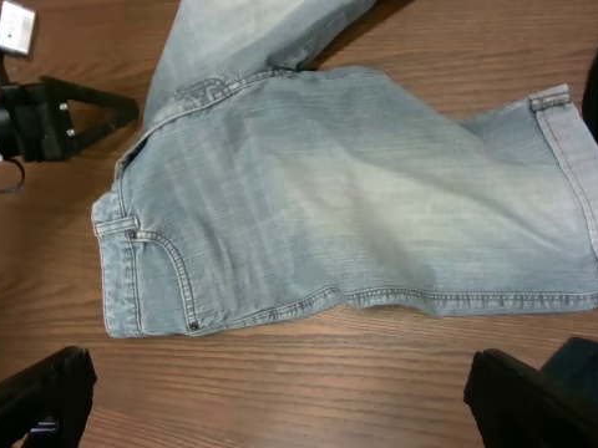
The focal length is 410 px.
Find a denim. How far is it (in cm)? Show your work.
Pixel: (307, 198)
Edges: (116, 172), (594, 143)
Apparent size = sqrt((594 - 116)**2 + (172 - 143)**2) = 479 px
Real size ~ 43.9 cm
Distance = focal length * real size / apparent size = 410 * 43.9 / 479 = 37.6 cm
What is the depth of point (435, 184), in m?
0.376
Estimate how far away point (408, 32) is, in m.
0.414
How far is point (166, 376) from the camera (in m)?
0.414
